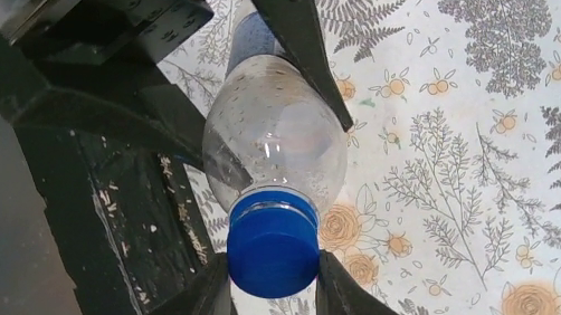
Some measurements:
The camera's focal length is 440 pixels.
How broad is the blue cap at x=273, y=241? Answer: about 2.8 centimeters
